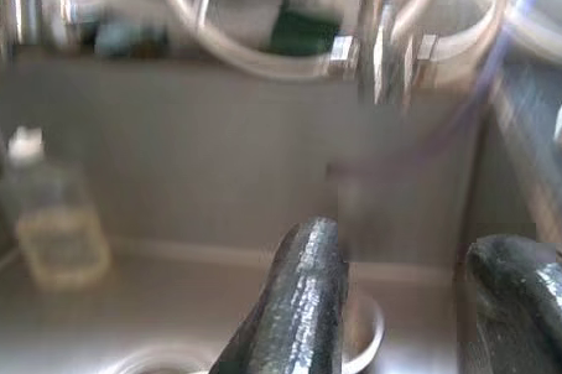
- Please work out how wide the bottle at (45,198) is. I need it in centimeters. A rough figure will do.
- Just about 8 centimeters.
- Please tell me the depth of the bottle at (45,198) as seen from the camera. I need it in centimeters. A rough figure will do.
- Estimated at 50 centimeters.
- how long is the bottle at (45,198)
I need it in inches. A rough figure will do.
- I make the bottle at (45,198) about 7 inches.
